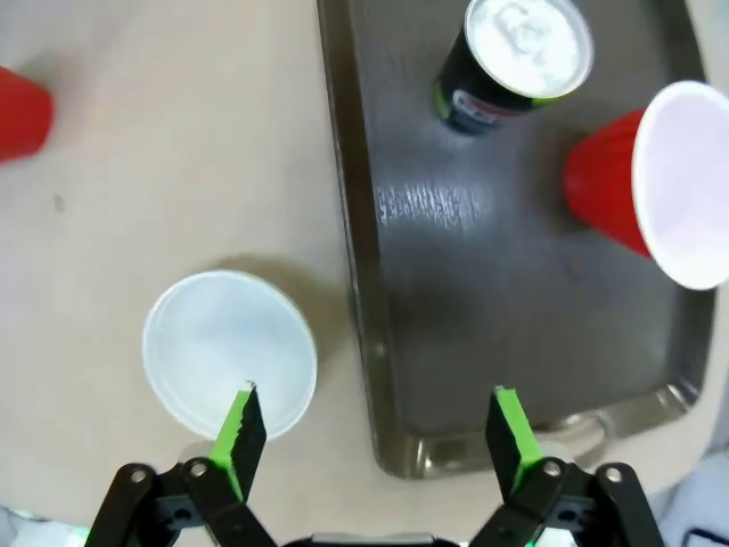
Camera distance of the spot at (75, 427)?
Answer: 12.0 in
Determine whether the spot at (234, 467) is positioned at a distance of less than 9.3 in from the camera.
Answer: yes
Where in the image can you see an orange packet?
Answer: no orange packet in this image
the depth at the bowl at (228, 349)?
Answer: 11.0 in
